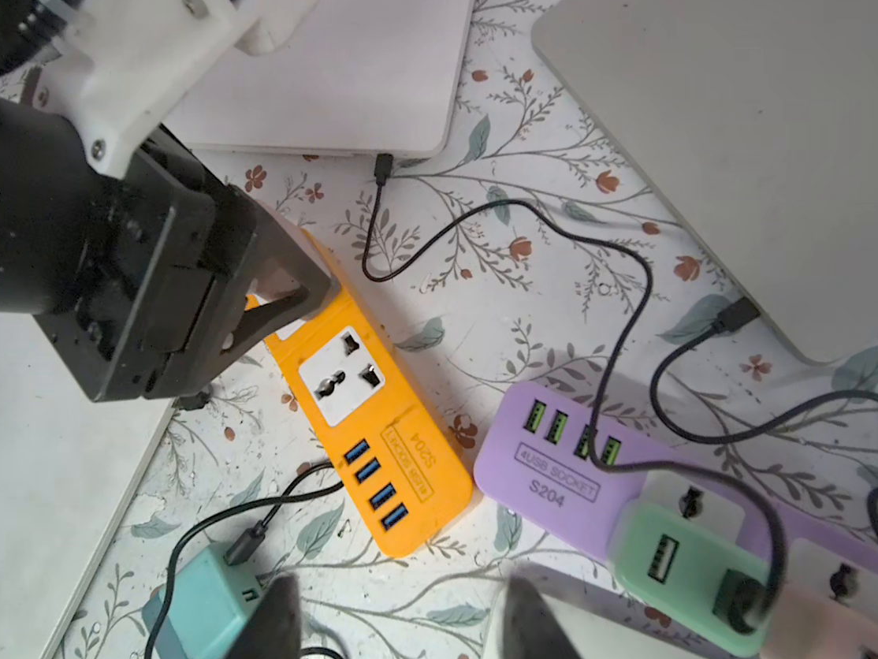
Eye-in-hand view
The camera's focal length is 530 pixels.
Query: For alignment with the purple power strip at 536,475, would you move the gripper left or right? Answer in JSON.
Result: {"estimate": "right"}
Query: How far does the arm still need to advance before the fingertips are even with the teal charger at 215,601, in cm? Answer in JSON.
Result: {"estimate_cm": 10.0}
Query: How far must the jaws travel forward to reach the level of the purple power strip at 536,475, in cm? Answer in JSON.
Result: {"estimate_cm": 10.3}
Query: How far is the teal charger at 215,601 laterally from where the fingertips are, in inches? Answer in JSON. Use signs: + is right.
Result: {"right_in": -3.4}
